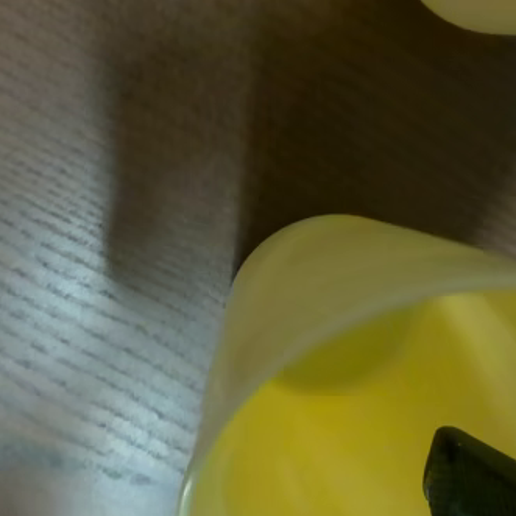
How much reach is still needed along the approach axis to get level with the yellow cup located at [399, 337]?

5.5 cm.

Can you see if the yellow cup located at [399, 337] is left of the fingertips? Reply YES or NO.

NO.

